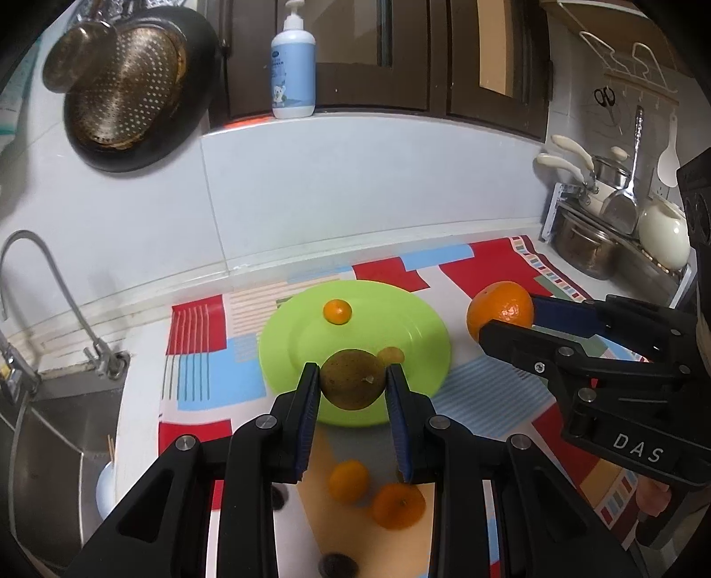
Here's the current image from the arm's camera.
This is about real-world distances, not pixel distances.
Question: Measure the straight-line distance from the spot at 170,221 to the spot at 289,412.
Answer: 339 mm.

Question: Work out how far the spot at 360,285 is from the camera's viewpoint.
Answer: 382 mm.

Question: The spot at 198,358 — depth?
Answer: 294 mm.

